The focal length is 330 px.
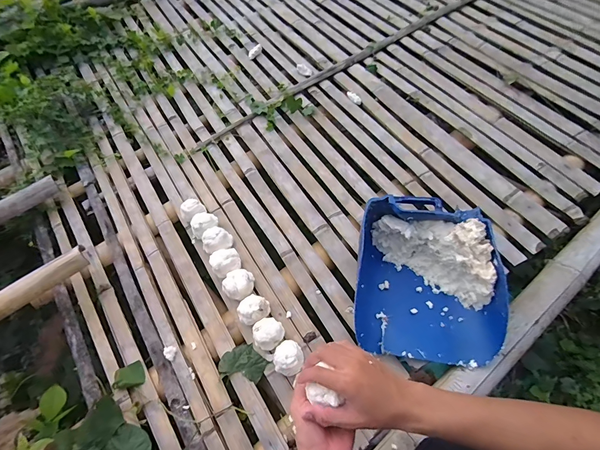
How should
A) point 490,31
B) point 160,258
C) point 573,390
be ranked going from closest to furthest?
point 160,258
point 573,390
point 490,31

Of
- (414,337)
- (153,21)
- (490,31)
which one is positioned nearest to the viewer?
(414,337)

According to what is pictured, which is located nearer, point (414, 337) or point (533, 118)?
point (414, 337)

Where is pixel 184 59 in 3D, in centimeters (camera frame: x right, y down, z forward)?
(-45.7, -65.9, 130.1)

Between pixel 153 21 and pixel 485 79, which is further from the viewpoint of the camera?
pixel 153 21

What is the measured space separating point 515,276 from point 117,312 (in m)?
1.340

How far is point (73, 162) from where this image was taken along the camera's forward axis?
1.090 meters

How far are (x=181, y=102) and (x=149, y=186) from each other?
0.369m

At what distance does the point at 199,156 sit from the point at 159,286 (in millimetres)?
435

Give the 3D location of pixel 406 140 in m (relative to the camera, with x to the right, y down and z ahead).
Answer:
(0.323, -0.256, 0.993)

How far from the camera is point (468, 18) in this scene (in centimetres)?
127.2

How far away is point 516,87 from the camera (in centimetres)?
106.6

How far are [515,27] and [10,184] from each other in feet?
6.152

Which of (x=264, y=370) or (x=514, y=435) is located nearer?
(x=514, y=435)

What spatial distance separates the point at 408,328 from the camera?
0.718 meters

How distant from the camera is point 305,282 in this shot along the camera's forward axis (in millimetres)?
819

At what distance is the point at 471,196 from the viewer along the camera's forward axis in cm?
88.0

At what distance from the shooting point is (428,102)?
1057 millimetres

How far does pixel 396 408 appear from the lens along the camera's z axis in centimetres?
40.3

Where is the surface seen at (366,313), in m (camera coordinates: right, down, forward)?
(0.149, 0.199, 0.732)

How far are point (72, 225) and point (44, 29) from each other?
33.51 inches

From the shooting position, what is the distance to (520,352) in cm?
66.4

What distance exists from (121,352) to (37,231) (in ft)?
1.687
